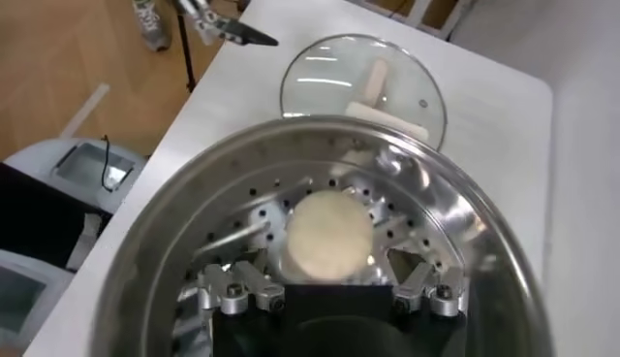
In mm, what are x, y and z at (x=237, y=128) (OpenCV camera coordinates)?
(-118, -80, 493)

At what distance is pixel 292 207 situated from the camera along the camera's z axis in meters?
0.303

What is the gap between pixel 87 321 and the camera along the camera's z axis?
37.3 cm

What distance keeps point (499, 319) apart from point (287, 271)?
17.1 cm

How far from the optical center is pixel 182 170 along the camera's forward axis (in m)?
0.230

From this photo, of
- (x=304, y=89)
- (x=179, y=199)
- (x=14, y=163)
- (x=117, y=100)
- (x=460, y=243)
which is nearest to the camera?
(x=179, y=199)

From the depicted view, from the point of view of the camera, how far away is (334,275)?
259mm

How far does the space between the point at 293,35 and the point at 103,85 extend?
1125 millimetres

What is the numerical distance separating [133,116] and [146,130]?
3.41 inches

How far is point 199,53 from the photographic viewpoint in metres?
1.437

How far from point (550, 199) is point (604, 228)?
11.6cm

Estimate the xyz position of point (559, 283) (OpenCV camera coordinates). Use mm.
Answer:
(349, 147, 446)

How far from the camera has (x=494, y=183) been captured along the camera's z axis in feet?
1.708

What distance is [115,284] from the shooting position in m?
0.200

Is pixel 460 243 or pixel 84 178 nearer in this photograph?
pixel 460 243

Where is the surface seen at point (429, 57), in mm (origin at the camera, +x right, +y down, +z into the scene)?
(220, -231, 598)

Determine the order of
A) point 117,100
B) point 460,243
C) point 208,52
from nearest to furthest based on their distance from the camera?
point 460,243
point 117,100
point 208,52

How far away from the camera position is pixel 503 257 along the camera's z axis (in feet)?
0.774

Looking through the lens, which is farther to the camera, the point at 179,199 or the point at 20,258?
the point at 20,258

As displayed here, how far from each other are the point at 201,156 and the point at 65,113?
1.369 metres

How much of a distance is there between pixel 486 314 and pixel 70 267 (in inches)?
38.36

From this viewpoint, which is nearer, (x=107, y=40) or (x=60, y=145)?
(x=60, y=145)

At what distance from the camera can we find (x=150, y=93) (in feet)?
4.346
